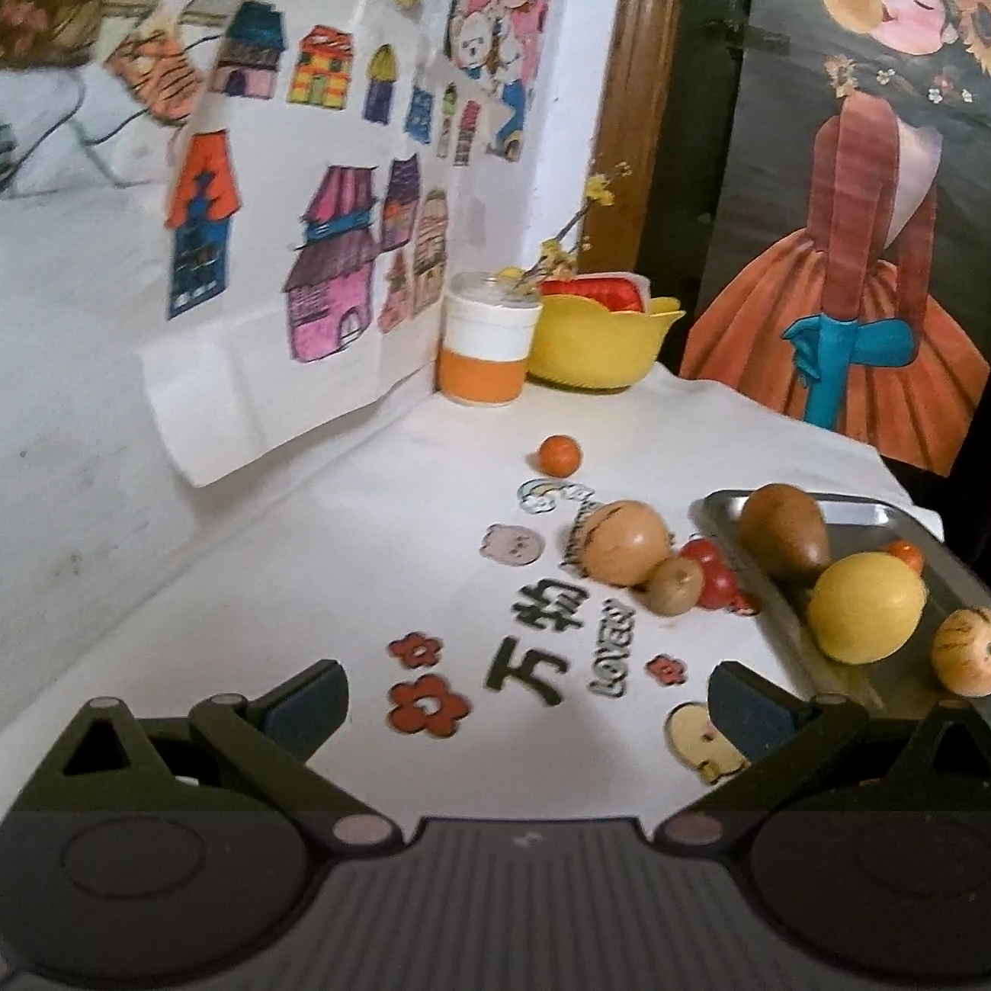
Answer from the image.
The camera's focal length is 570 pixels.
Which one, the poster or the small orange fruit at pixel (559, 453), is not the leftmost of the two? The poster
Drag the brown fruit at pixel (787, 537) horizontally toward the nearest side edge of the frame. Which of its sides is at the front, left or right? Right
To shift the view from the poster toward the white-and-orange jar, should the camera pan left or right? Left
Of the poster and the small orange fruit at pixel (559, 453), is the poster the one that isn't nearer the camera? Yes
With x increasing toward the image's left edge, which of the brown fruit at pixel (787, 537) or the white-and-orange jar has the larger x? The white-and-orange jar
